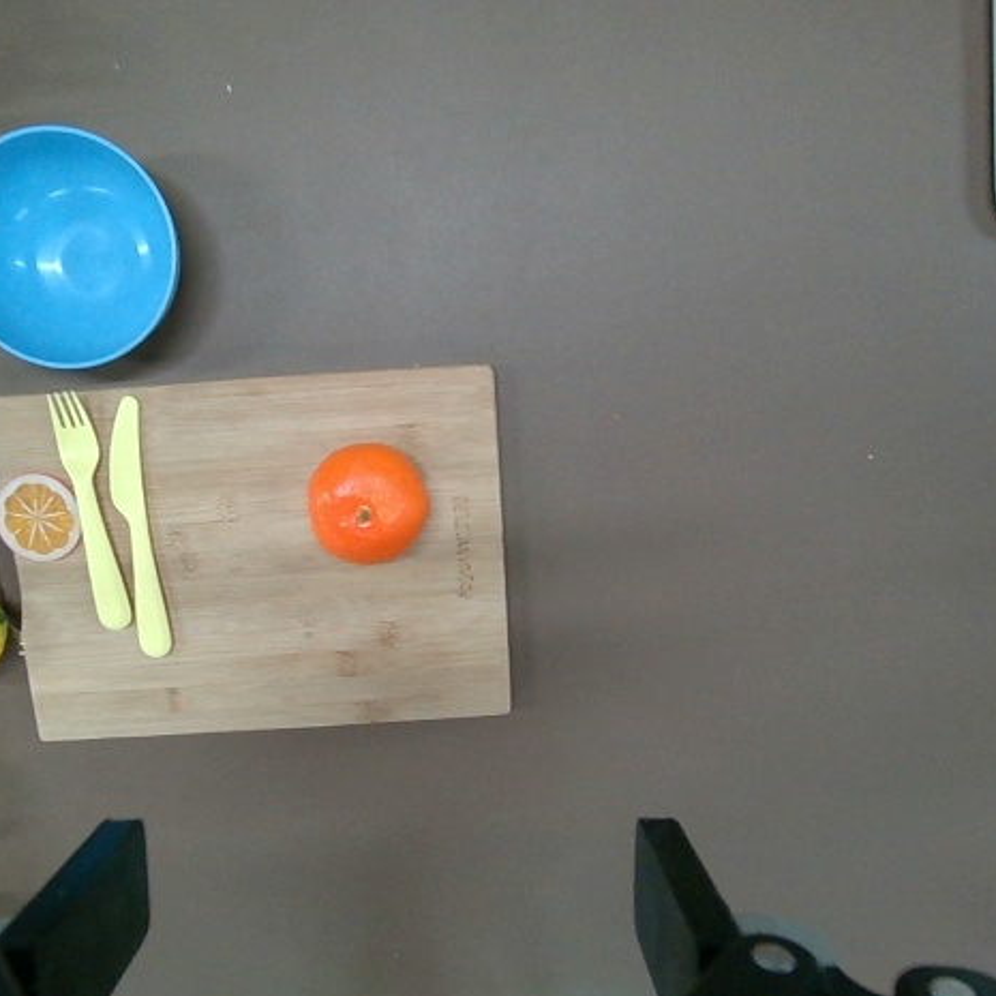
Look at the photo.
- What width must the gripper clear to close on the orange located at (369, 498)? Tell me briefly.
- Close to 7.2 centimetres.
